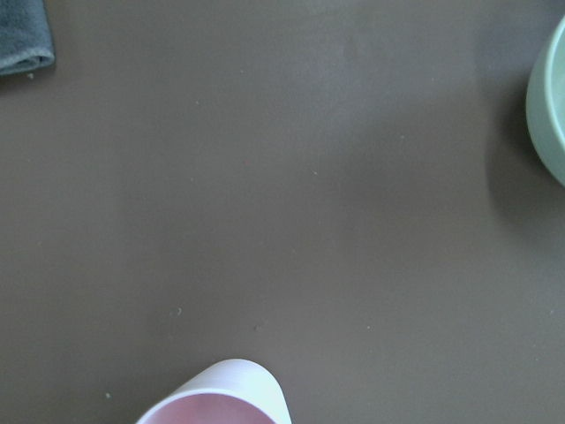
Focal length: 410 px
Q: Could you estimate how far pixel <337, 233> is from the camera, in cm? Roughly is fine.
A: approx. 25 cm
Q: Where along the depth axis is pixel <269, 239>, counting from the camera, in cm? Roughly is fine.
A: approx. 25 cm
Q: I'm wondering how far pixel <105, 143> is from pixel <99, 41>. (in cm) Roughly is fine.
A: approx. 7 cm
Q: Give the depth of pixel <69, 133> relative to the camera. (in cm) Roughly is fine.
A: approx. 26 cm
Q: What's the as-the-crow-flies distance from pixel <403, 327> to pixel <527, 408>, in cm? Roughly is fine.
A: approx. 9 cm
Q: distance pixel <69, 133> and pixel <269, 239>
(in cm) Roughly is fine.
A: approx. 14 cm
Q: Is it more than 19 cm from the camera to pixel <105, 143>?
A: yes
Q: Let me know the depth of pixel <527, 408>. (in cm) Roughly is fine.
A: approx. 24 cm
